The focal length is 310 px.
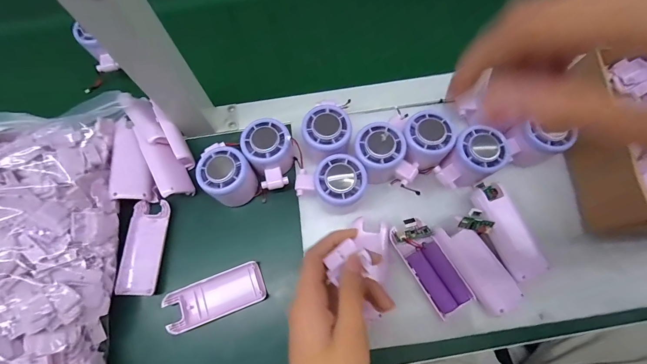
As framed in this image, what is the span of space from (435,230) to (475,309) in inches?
3.74

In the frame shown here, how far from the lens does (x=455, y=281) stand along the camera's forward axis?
325mm

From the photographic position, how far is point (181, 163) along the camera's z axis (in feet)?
1.249

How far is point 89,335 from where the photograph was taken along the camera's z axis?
310 mm

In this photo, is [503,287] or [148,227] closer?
[503,287]

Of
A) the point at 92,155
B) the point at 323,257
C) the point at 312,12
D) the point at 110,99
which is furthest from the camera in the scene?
the point at 312,12

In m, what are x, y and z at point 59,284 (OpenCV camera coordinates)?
(-0.245, 0.095, 0.287)

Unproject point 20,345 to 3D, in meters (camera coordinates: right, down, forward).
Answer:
(-0.268, 0.144, 0.274)

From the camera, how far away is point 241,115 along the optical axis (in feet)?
1.359

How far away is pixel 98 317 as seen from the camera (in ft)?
1.020

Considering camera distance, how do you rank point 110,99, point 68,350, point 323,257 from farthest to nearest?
point 110,99 > point 68,350 > point 323,257

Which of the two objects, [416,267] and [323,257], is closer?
[323,257]

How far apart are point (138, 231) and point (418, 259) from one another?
0.322 m

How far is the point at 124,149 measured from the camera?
363 millimetres

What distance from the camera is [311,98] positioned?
0.418 metres

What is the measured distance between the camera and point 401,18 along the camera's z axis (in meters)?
0.724

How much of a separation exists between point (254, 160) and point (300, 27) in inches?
23.74

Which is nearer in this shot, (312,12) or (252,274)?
(252,274)

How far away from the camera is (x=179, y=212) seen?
0.376 m

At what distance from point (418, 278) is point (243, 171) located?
21.8cm

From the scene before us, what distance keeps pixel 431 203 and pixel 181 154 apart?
301 millimetres

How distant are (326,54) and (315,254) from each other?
0.707 metres

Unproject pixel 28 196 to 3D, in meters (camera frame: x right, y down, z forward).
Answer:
(-0.282, 0.014, 0.295)
